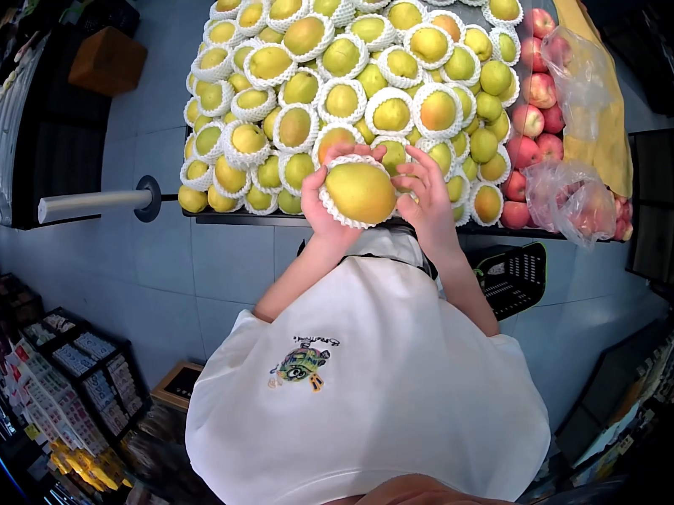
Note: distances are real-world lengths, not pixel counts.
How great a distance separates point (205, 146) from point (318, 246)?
0.306m

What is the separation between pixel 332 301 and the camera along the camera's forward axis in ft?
1.119

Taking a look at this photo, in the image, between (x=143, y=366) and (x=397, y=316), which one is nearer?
(x=397, y=316)

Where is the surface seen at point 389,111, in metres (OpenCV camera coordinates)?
(0.088, -0.230, 0.375)

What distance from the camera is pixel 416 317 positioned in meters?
0.327

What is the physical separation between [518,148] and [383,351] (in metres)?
0.514

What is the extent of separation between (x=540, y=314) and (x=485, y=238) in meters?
0.603

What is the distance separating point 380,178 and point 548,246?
134.1 centimetres

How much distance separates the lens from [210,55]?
364 mm

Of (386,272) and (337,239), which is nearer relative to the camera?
(337,239)

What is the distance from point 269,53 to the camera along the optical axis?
0.328 m

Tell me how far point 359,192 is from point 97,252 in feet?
8.124

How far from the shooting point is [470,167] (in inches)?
18.21

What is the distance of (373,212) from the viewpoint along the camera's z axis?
0.294 m

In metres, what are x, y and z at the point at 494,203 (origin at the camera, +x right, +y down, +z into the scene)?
(0.353, -0.105, 0.494)

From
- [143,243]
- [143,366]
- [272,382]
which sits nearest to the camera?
[272,382]

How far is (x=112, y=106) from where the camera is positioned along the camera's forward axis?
1.297 meters

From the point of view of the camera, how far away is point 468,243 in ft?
4.588

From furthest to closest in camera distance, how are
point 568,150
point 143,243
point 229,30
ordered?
point 143,243 → point 568,150 → point 229,30

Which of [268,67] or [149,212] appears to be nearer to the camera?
[268,67]

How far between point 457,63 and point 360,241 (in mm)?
402

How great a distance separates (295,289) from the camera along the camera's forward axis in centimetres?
38.8

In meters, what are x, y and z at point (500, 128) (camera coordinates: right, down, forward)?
(0.355, -0.259, 0.425)
